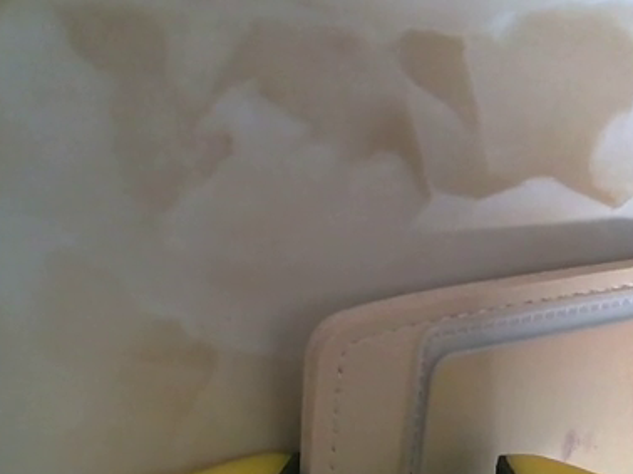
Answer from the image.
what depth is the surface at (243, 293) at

about 8.2 cm

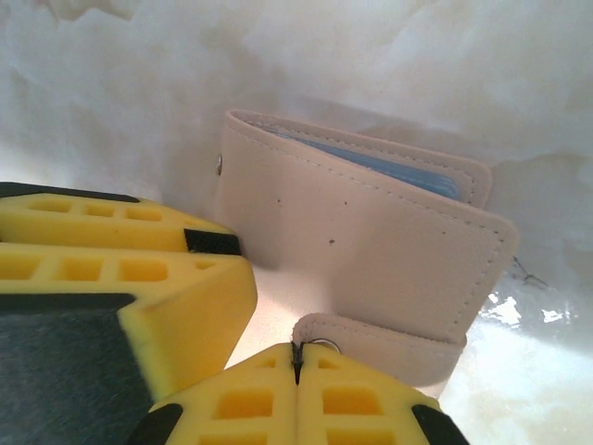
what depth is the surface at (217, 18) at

about 10.5 cm

